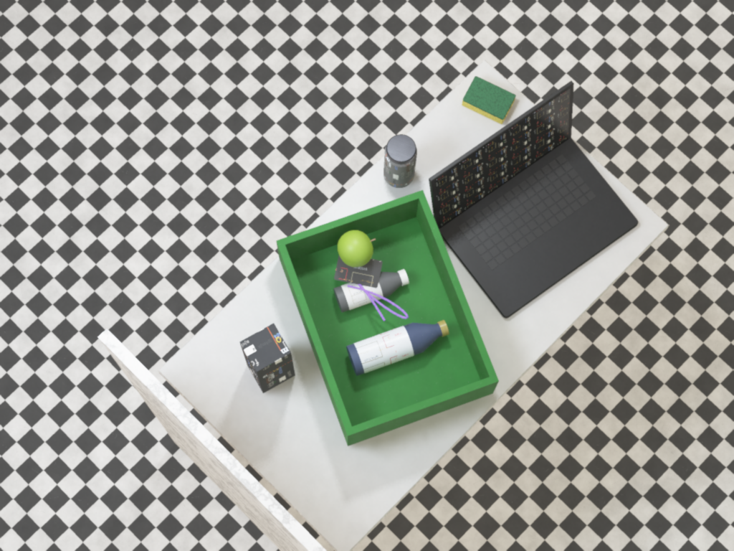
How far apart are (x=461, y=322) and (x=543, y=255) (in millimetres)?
227

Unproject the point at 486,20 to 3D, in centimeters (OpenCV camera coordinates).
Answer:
(31.0, -66.3, 379.9)

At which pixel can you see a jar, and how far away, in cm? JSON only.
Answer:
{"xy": [400, 161], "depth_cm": 280.5}

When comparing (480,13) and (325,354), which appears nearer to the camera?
(325,354)

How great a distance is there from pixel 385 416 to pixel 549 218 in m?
0.546

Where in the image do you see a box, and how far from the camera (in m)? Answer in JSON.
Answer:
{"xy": [268, 357], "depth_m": 2.645}

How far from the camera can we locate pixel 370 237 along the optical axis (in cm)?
291.6

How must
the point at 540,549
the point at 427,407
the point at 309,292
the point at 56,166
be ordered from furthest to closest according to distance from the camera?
the point at 56,166 > the point at 540,549 > the point at 309,292 > the point at 427,407

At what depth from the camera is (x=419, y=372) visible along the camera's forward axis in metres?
2.842

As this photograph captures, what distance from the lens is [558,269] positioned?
2892 millimetres

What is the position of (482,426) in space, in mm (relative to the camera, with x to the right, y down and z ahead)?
(276, 362, 3509)

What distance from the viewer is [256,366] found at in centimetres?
264.0

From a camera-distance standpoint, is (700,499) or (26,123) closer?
(700,499)

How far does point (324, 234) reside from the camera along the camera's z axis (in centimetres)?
281.6

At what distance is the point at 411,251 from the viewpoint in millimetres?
2909

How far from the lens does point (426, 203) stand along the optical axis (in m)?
2.813

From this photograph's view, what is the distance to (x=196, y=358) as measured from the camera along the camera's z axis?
2.849 m

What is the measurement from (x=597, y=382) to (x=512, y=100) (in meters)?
0.881

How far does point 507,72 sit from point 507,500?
1097 millimetres
